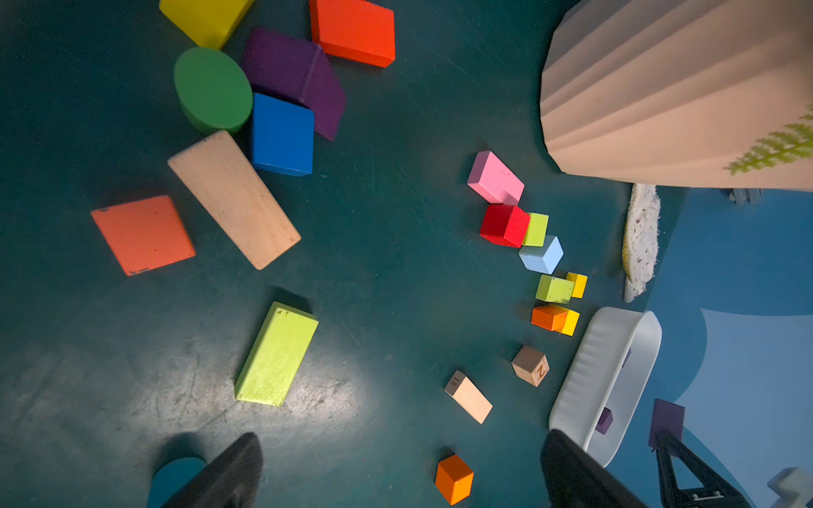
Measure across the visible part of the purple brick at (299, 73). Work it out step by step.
Actual span: about 3.2 cm
Edge pixels: (283, 99), (318, 45)
Span in pixels = sqrt((318 - 283)^2 + (99 - 45)^2) = 64 px
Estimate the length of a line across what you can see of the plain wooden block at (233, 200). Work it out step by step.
Actual span: about 2.8 cm
Edge pixels: (212, 216), (261, 181)
Span in pixels = sqrt((261 - 212)^2 + (216 - 181)^2) = 60 px
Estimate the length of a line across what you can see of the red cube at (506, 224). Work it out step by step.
Actual span: about 4.0 cm
Edge pixels: (484, 217), (526, 231)
Span in pixels = sqrt((526 - 484)^2 + (231 - 217)^2) = 44 px
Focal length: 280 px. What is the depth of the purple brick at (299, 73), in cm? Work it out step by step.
Distance from the camera = focal length * actual span / span in pixels = 280 * 3.2 / 64 = 14.0 cm
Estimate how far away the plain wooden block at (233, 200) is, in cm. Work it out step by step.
Distance from the camera = focal length * actual span / span in pixels = 280 * 2.8 / 60 = 13.1 cm
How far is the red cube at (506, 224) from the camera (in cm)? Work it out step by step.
Distance from the camera = focal length * actual span / span in pixels = 280 * 4.0 / 44 = 25.5 cm
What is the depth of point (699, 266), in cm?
58.5
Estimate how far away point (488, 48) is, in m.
0.240
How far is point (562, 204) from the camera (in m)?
0.350
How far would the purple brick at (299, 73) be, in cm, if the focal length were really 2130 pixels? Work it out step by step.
Distance from the camera = focal length * actual span / span in pixels = 2130 * 3.2 / 64 = 106.5 cm
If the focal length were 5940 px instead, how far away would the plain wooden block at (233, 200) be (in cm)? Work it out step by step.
Distance from the camera = focal length * actual span / span in pixels = 5940 * 2.8 / 60 = 277.2 cm
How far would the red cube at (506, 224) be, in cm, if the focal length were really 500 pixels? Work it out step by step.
Distance from the camera = focal length * actual span / span in pixels = 500 * 4.0 / 44 = 45.5 cm
